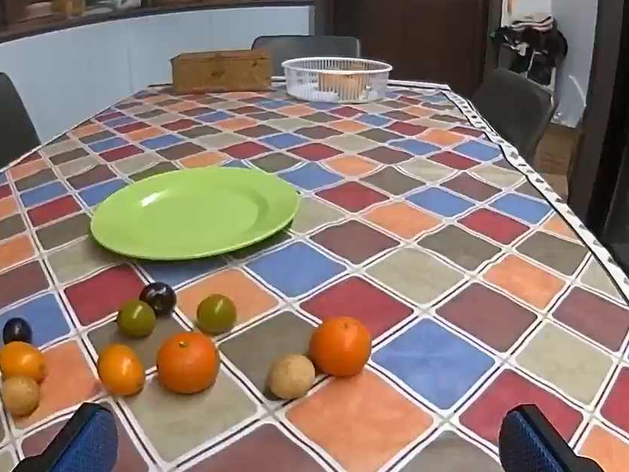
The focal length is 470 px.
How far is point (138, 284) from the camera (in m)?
0.388
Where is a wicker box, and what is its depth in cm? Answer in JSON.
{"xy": [232, 67], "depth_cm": 109.2}
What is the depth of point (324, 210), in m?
0.514
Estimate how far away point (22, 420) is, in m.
0.254
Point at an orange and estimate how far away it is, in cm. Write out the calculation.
Location: (186, 359)
Endpoints: (181, 333), (193, 393)
Size in pixels = sqrt((193 - 181)^2 + (393 - 333)^2) = 61 px
Actual size ≈ 3.8 cm
Distance = focal length * actual size / size in pixels = 470 * 3.8 / 61 = 29.3 cm
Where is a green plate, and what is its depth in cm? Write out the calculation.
Location: (181, 215)
Endpoints: (91, 224), (299, 201)
Size in pixels = sqrt((299 - 91)^2 + (224 - 201)^2) = 209 px
Actual size ≈ 22.0 cm
Distance = focal length * actual size / size in pixels = 470 * 22.0 / 209 = 49.5 cm
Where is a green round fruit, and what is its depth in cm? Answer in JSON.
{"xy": [135, 318], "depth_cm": 31.9}
